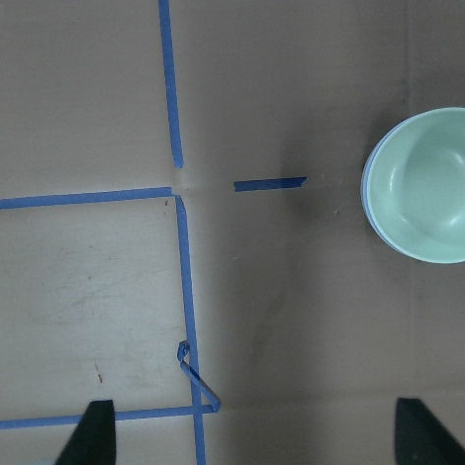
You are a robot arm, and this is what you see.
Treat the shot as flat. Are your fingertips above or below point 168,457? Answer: above
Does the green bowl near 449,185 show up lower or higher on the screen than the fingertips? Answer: higher
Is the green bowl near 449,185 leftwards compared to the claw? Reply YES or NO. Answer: NO
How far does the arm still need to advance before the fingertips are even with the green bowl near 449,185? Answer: 0.308 m
